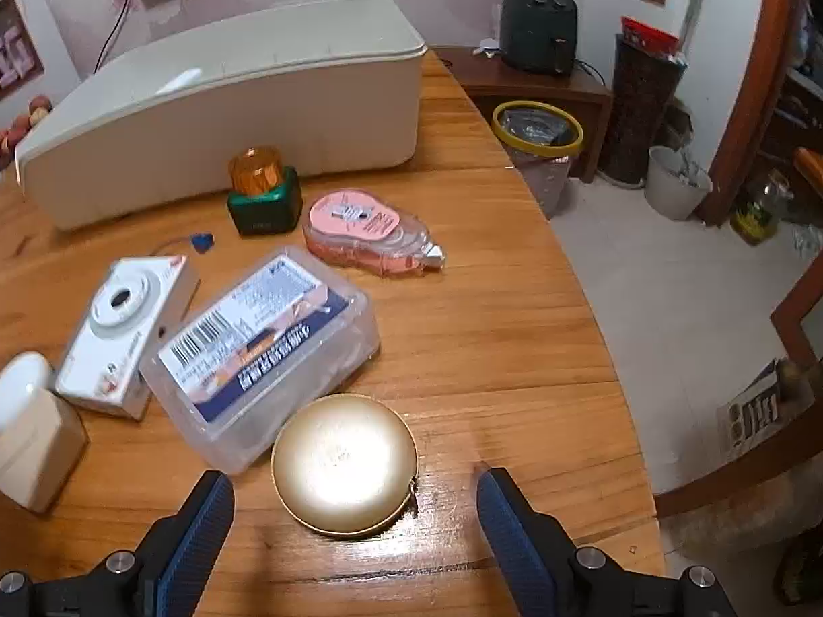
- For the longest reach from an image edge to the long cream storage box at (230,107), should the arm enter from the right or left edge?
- Right
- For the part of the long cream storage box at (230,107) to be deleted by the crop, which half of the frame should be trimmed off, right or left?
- Left
